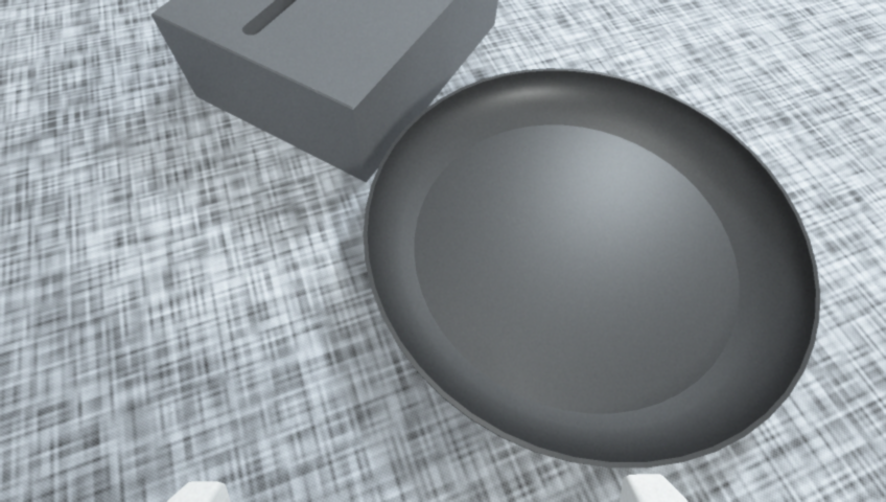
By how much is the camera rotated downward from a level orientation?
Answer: 62 deg
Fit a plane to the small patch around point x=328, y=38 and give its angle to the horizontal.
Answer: 0 deg
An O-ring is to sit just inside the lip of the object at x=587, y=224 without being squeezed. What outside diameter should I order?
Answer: 0.131 metres
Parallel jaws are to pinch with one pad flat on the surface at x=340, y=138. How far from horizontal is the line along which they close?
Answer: 0 deg
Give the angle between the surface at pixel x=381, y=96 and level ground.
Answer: 90 deg
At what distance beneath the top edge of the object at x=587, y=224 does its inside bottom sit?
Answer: 0.014 metres
